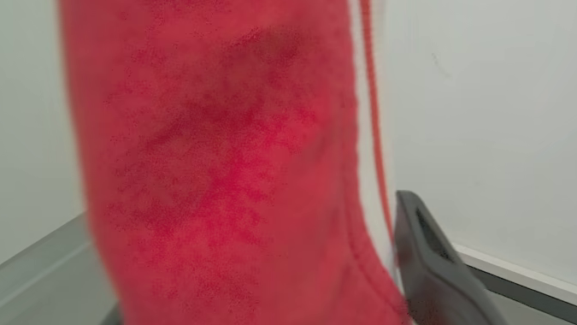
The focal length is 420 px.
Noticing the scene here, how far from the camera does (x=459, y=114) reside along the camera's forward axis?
0.566 metres

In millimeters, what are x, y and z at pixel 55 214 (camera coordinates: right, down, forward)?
(-421, 94, 763)

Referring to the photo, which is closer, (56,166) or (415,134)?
(415,134)

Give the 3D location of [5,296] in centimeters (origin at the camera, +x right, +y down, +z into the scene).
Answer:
(-49.1, 23.2, 72.7)

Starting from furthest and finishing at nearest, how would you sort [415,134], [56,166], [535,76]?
[56,166] → [415,134] → [535,76]

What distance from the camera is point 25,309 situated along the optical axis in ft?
2.379

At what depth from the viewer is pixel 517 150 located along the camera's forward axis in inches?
21.09

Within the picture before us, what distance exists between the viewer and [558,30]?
437 millimetres

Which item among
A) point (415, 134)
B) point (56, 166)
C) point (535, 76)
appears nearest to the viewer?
point (535, 76)

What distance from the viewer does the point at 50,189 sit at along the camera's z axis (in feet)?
2.458

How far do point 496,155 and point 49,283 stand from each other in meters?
0.793

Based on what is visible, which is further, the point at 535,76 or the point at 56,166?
the point at 56,166

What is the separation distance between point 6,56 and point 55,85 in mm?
81

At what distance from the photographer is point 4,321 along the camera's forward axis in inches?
27.76

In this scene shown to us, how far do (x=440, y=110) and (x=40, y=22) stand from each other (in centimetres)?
63.9

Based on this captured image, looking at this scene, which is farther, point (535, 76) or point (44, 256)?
point (44, 256)

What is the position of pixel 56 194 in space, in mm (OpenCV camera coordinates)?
(-414, 58, 758)

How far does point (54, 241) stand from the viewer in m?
0.777

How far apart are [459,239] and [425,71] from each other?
0.963 ft

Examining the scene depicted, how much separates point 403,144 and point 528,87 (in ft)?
0.698

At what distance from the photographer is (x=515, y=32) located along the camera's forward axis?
46.8cm

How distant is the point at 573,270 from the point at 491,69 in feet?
1.047

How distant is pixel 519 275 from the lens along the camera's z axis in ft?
2.038
